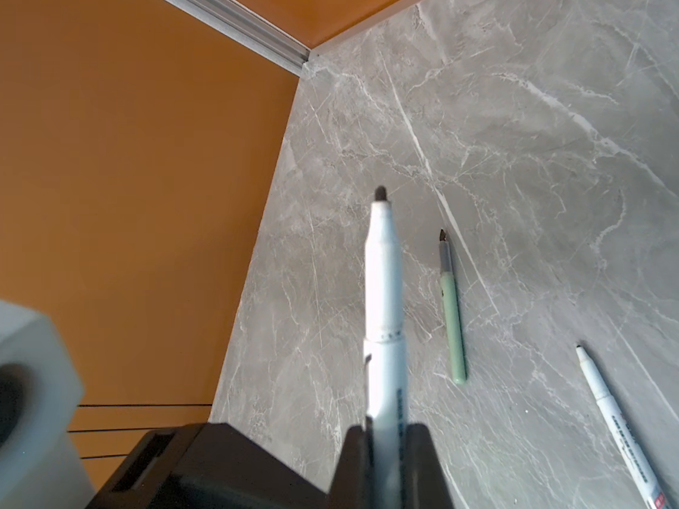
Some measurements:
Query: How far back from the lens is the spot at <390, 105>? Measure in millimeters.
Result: Approx. 465 millimeters.
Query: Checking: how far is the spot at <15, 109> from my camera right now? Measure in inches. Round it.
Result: Approx. 23 inches.
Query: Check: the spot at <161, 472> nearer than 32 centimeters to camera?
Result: Yes.
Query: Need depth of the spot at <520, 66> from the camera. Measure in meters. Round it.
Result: Approx. 0.32 meters.
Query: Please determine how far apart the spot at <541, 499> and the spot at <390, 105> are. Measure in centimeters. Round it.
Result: Approx. 38 centimeters.
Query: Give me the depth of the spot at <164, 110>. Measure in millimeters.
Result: Approx. 663 millimeters.
